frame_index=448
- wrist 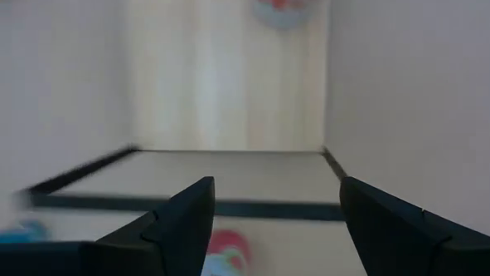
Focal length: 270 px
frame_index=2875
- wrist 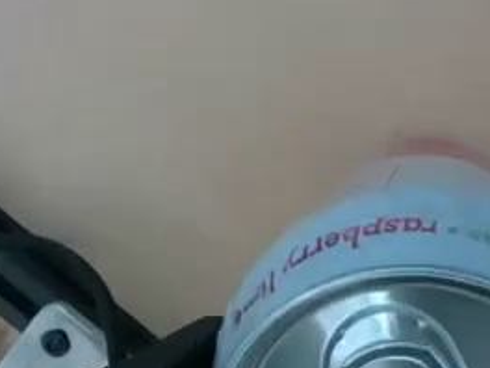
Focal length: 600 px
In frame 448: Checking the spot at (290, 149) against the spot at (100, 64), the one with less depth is the spot at (290, 149).
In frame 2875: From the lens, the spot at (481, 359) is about 7 cm away.
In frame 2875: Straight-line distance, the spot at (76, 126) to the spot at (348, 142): 8 cm.
